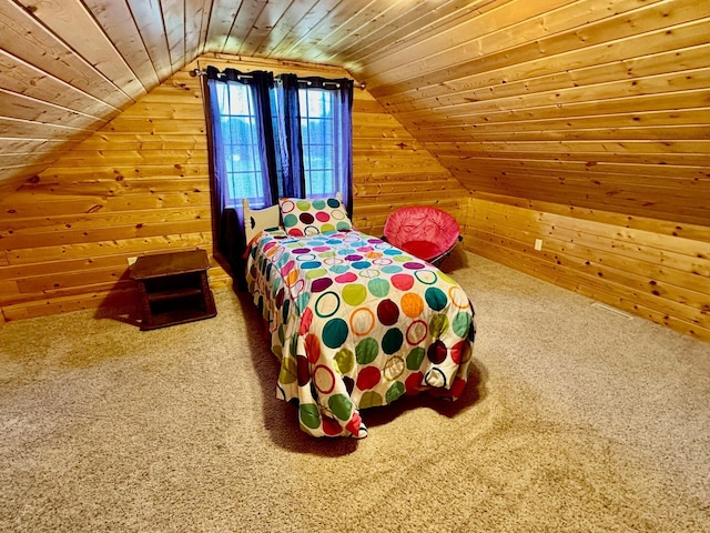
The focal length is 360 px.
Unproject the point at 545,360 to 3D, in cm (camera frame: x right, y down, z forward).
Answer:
(120, 59, 226)

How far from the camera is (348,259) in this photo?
2191 mm

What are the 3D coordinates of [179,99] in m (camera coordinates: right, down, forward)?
(-1.36, -1.29, 2.78)

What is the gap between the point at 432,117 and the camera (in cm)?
314

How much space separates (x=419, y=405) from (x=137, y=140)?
9.05 feet

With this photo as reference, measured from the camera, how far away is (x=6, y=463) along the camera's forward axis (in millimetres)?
1529

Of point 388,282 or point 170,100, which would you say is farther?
point 170,100

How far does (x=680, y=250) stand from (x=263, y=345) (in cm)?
299

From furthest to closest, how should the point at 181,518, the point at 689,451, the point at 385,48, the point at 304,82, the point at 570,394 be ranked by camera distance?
the point at 304,82 > the point at 385,48 > the point at 570,394 > the point at 689,451 > the point at 181,518

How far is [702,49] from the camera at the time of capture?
4.58ft

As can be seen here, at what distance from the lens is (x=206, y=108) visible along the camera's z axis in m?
2.85

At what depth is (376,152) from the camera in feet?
12.0

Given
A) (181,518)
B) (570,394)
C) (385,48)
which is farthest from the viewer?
(385,48)

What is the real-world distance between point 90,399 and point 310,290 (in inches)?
52.6

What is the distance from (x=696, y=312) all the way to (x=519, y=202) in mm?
1695

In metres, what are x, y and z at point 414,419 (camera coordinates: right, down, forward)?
(0.30, 0.77, 1.80)

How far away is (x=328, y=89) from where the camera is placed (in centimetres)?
319

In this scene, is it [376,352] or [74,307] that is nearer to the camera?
[376,352]

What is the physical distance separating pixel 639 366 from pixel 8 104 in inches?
128

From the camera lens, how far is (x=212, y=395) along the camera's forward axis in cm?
195

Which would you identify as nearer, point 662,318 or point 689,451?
point 689,451

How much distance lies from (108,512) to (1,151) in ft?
5.17

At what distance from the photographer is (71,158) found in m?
2.59
